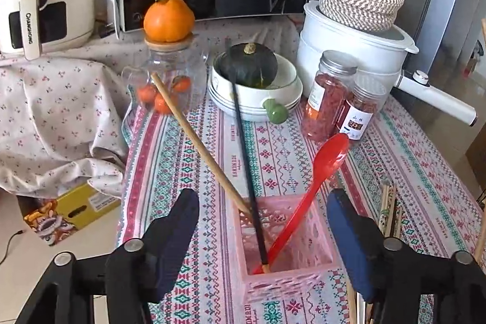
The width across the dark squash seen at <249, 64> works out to 10.0 cm.
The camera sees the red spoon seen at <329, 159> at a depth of 22.0 cm.
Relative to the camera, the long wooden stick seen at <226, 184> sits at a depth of 19.0 cm.
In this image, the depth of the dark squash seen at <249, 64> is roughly 41.0 cm.
